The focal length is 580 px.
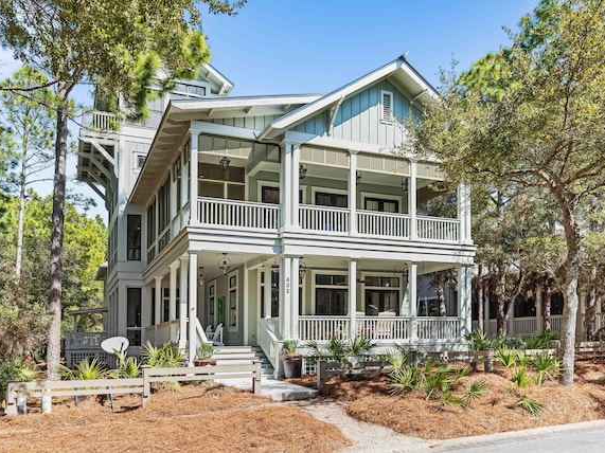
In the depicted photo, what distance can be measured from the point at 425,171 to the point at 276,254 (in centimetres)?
569

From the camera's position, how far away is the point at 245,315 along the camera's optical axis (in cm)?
1851

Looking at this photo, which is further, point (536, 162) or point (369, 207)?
point (369, 207)

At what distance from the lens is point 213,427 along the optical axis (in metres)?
9.02

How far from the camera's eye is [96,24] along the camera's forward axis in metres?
8.59

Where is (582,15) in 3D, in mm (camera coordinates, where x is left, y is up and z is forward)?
(-5087, 3846, 10626)

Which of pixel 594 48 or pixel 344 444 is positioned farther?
pixel 594 48

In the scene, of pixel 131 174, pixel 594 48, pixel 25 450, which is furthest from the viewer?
pixel 131 174

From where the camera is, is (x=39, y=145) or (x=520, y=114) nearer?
(x=520, y=114)

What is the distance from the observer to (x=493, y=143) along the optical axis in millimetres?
11843

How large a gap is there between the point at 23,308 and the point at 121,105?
19.6 feet

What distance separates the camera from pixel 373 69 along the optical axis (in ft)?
56.0

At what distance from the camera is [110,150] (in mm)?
24318

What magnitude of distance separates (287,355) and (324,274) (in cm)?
546

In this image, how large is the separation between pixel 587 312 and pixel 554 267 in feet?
6.43

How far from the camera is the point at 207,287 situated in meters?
23.2

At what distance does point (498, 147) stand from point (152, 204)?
1524 centimetres

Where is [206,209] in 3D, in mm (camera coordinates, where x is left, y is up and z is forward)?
(2655, 481, 15854)

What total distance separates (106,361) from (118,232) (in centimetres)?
523

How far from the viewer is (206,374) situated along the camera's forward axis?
488 inches

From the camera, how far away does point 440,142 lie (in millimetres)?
12770

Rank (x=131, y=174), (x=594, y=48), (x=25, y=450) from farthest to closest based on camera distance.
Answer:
(x=131, y=174), (x=594, y=48), (x=25, y=450)

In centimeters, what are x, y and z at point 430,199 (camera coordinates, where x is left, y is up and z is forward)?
(-499, 105, 2263)
